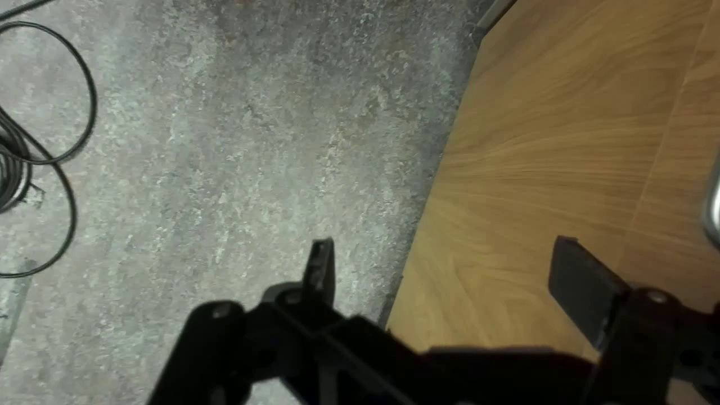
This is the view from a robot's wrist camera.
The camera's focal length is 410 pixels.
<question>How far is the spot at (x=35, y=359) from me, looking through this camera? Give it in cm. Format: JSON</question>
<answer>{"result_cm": 92.9}</answer>
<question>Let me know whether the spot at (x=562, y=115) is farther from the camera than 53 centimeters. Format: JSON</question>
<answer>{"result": false}</answer>
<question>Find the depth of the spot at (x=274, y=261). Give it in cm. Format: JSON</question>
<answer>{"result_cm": 90.1}</answer>
